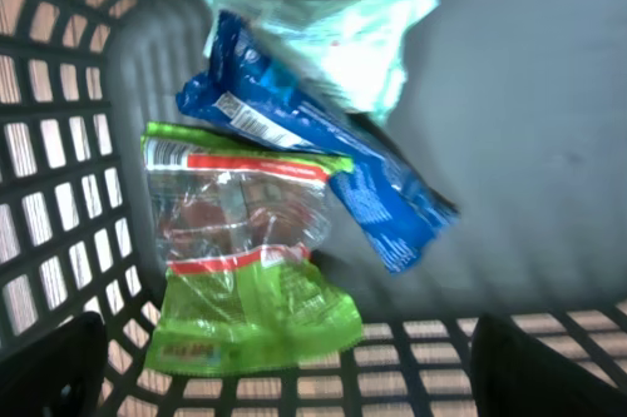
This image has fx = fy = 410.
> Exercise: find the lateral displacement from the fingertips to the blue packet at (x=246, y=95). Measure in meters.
Left 0.018 m.
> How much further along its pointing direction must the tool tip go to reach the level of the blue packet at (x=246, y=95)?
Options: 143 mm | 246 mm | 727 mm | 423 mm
143 mm
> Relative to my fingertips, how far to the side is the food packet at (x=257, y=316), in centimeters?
Left 1.5 cm.
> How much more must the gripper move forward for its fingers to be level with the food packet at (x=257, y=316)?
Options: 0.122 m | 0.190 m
0.122 m
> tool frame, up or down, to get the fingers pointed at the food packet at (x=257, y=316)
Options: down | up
down
